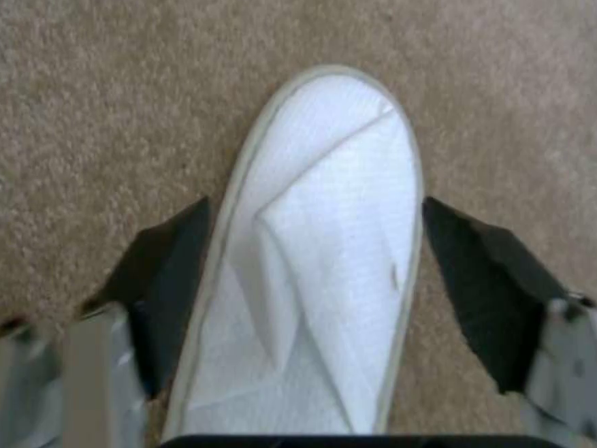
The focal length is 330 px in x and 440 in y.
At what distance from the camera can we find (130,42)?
0.624ft

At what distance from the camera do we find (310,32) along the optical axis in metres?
0.246

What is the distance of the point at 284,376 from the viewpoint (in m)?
0.157

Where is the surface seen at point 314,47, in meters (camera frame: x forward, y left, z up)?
(0.242, -0.012, 0.098)

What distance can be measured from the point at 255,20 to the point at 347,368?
18.2cm

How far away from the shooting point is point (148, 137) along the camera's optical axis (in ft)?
0.575

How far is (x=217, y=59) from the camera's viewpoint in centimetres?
20.9

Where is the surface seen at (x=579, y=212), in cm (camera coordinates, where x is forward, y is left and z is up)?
(28.5, -24.0, 0.8)

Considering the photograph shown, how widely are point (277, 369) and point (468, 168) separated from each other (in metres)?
0.190

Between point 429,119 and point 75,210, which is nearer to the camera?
point 75,210

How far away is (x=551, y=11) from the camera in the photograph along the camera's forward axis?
406 millimetres

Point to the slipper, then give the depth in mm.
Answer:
(319, 267), 173 mm

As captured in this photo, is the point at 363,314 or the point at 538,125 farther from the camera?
the point at 538,125

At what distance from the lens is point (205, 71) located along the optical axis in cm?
20.3

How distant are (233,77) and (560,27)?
1.373ft

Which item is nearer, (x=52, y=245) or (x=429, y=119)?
(x=52, y=245)

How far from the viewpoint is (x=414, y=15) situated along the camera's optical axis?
30.1cm

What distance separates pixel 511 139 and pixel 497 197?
5.9 cm
